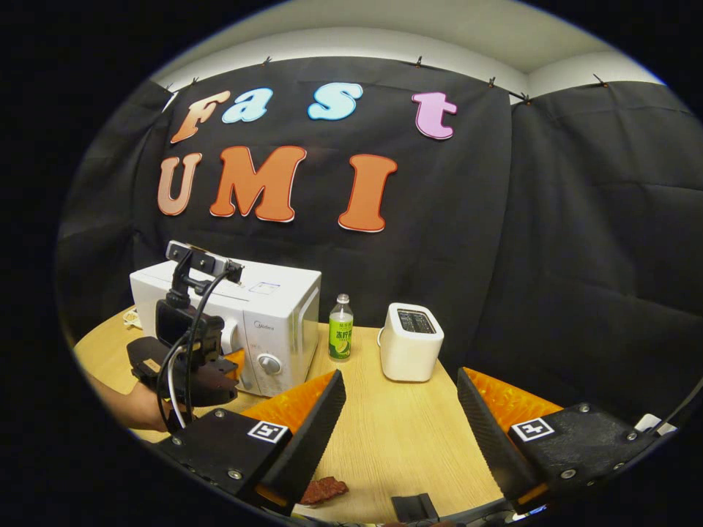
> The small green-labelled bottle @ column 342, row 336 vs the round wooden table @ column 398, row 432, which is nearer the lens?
round wooden table
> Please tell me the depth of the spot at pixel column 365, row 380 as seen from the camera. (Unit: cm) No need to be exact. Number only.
52
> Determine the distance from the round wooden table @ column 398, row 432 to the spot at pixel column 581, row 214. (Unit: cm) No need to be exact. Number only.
83
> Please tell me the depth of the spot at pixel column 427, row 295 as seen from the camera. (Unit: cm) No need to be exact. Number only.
79
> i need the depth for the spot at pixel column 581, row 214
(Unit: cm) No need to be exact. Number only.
42
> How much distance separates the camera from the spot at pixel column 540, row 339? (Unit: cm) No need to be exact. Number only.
51
